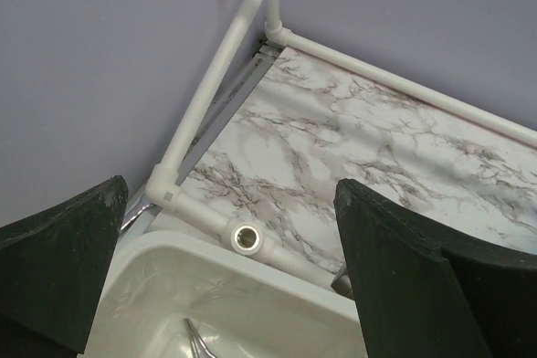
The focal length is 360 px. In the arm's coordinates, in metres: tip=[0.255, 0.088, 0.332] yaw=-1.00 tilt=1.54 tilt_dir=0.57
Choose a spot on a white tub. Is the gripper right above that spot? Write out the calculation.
White tub: pixel (251, 310)
Where the gripper would land: (208, 334)
Gap right in the picture ≈ 0.037 m
Gap up in the picture ≈ 0.005 m
Picture right, in the arm's axes = (cos(yaw), sin(yaw)) = (cos(-1.00), sin(-1.00)) = (0.540, -0.841)
Picture up, in the arm's axes = (-sin(yaw), cos(yaw)) = (0.841, 0.540)
Move = gap right · picture right + gap up · picture up = 0.037 · (0.540, -0.841) + 0.005 · (0.841, 0.540) = (0.024, -0.028) m
Goal = tip + move = (0.255, 0.088) + (0.024, -0.028) = (0.279, 0.060) m
Length of the move = √(0.024² + (-0.028)²) = 0.037 m
Lined up (within 0.02 m)? 0.037 ≥ 0.02, so no
